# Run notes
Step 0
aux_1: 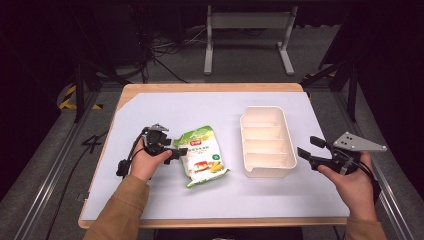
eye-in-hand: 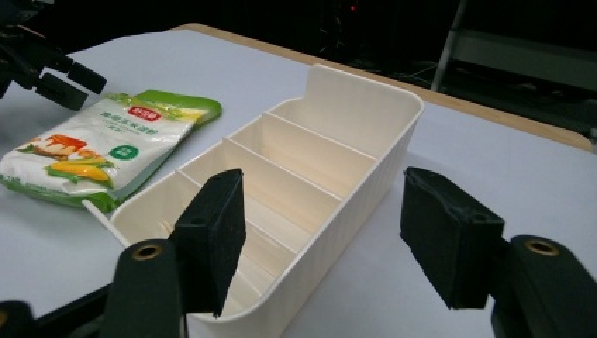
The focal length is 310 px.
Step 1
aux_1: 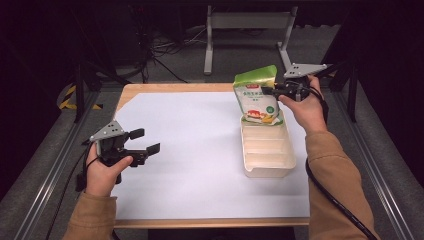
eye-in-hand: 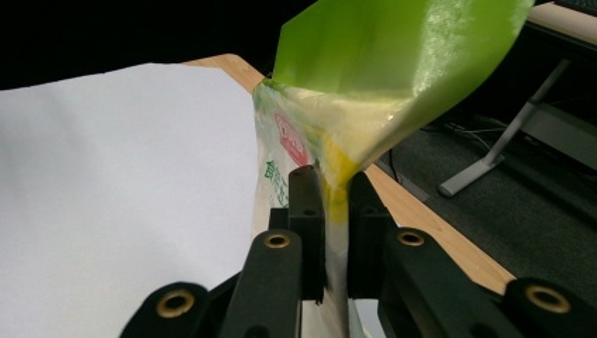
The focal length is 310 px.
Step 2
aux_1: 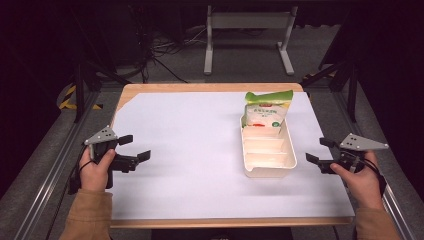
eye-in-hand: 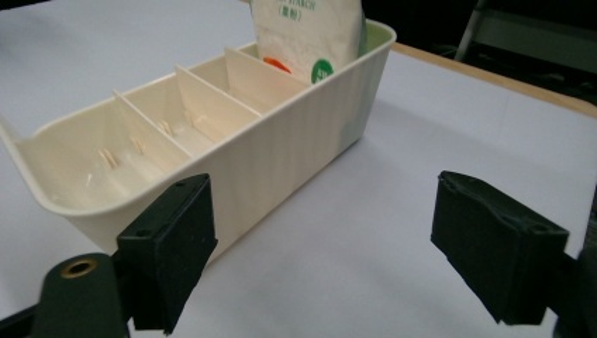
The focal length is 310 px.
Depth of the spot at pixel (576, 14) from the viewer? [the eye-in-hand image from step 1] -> 82.4 cm.
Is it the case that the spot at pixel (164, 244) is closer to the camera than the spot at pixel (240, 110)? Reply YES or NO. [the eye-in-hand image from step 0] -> YES.
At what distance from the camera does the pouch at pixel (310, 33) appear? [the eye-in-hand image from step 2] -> 21.0 cm.
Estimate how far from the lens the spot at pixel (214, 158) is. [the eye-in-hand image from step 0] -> 27.0 cm.
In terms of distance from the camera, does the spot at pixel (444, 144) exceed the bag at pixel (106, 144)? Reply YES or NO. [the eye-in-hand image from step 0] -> YES.
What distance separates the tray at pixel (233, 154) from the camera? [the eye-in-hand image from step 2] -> 13.9 cm.
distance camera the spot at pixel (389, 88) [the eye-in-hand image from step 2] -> 34.4 cm.
